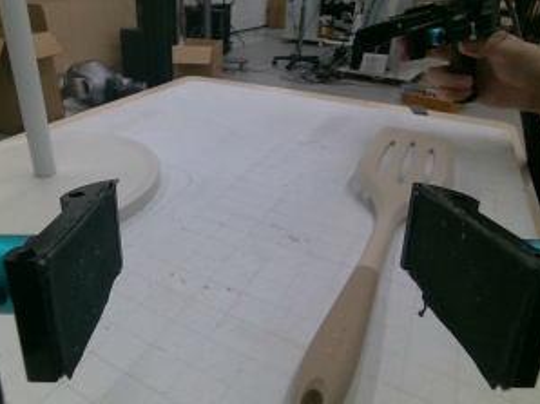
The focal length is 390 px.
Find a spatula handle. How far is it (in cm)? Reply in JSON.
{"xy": [325, 372], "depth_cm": 17.6}
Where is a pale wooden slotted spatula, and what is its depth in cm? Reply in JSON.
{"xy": [408, 156], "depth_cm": 42.1}
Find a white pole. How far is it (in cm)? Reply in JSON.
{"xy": [26, 60], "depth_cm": 30.8}
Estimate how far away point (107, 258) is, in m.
0.093
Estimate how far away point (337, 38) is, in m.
4.809
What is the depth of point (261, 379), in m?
0.192
